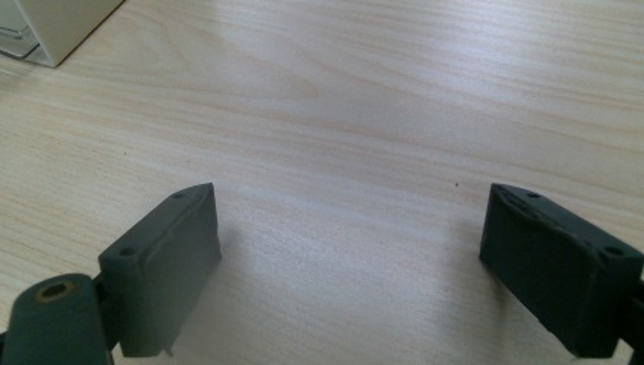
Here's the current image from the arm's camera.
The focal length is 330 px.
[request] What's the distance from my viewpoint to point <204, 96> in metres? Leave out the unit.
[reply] 0.163
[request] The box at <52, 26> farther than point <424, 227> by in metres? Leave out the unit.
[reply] 0.043
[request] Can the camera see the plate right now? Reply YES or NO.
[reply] NO
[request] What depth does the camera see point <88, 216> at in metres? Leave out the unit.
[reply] 0.133
